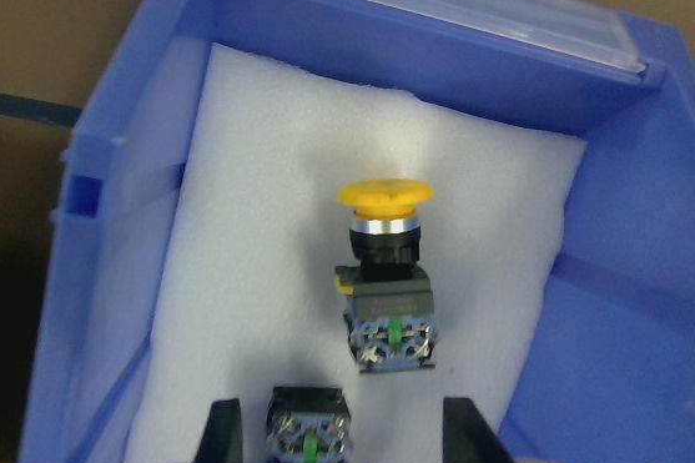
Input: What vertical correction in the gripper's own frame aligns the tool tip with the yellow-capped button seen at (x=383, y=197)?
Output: 5.8 cm up
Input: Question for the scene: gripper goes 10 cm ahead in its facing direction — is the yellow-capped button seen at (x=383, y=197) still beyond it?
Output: no
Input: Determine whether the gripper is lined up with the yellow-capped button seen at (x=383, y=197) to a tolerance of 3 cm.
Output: no
